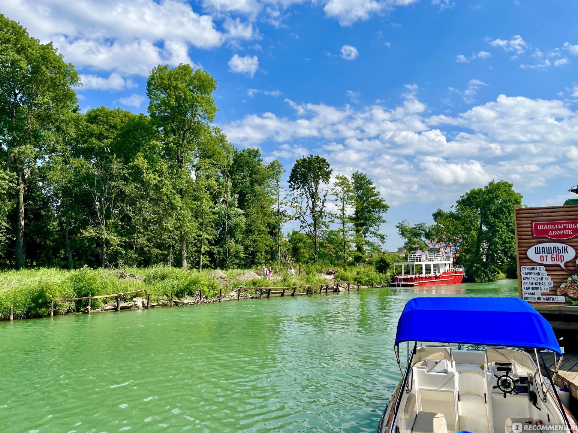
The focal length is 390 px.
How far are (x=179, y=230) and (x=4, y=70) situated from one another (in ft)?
60.4

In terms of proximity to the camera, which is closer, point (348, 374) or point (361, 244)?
point (348, 374)

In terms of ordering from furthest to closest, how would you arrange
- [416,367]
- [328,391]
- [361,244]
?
[361,244] > [328,391] > [416,367]

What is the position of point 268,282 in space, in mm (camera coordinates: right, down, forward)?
(-1847, 6018, 35658)

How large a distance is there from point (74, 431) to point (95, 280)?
59.6ft

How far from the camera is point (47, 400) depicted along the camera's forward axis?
884 centimetres

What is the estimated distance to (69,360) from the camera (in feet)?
40.2

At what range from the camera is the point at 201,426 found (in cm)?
741

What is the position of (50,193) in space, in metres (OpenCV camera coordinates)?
(-22.63, -2.23, 36.72)

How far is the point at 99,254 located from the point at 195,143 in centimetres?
1511

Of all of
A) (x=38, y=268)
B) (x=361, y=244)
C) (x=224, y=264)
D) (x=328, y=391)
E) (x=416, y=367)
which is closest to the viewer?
(x=416, y=367)

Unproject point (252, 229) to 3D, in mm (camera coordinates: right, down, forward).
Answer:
(-4508, 1583, 47819)

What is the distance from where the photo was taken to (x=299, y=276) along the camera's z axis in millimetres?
38934

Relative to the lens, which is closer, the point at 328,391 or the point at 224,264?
the point at 328,391

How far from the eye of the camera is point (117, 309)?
2406 centimetres

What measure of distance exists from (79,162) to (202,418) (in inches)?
1382

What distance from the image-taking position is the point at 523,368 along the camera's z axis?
21.6 ft

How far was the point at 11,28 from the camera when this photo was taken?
100 ft

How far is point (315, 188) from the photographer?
5407cm

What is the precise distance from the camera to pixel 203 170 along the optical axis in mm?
39326

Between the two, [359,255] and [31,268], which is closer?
[31,268]

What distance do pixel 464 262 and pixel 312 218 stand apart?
84.0 ft

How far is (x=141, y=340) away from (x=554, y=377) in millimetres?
13837
